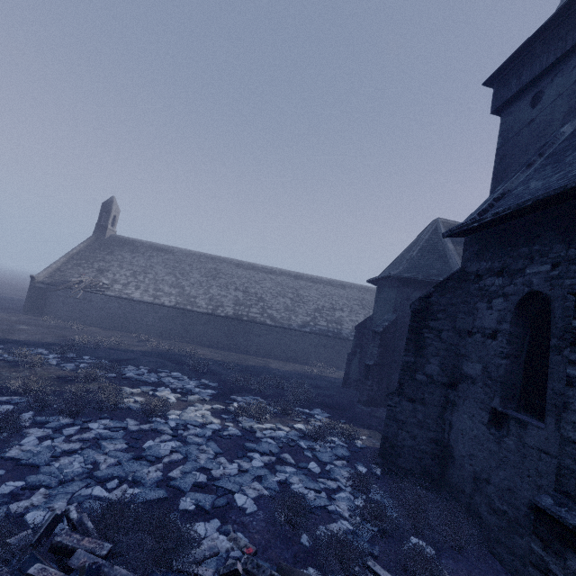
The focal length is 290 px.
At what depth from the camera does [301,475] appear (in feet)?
23.7

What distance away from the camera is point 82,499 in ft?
16.9

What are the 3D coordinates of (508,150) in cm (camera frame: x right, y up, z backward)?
(839, 521, -1094)

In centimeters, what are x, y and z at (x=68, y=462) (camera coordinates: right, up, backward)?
(-462, -367, -607)

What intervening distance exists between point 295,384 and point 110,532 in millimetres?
12053

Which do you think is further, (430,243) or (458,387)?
(430,243)

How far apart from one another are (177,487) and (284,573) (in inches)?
110

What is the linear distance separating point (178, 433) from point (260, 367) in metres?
12.2

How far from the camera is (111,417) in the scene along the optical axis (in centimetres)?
863

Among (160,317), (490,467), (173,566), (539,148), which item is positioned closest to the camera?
(173,566)

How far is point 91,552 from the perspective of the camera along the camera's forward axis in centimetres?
390

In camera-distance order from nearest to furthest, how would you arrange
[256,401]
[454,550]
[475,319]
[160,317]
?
[454,550]
[475,319]
[256,401]
[160,317]

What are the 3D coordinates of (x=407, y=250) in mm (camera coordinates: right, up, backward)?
(7615, 2385, -18391)

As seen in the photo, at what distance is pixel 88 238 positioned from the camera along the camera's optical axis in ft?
97.7

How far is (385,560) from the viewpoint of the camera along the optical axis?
5152 millimetres

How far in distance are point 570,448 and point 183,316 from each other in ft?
83.0

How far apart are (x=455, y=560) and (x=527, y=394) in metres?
3.52

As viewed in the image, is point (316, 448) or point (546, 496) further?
point (316, 448)

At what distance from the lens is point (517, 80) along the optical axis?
10945 mm

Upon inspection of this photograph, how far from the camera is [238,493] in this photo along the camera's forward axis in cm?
611

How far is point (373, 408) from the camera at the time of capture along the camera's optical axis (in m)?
15.2

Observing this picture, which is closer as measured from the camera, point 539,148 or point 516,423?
point 516,423

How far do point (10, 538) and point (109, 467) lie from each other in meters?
2.37
